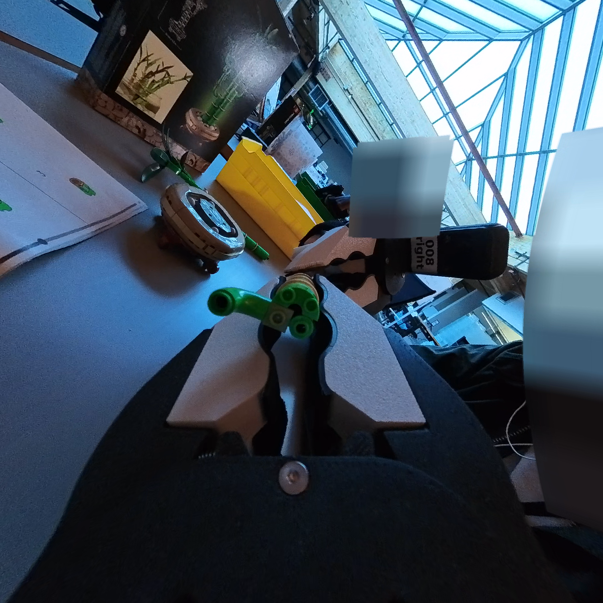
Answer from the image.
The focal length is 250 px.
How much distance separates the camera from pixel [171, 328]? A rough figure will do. 9 inches
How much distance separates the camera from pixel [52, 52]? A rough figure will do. 13 inches
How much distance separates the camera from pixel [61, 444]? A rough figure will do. 5 inches
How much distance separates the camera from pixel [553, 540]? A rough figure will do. 9 inches
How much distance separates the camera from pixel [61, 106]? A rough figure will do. 11 inches
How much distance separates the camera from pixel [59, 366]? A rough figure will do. 6 inches
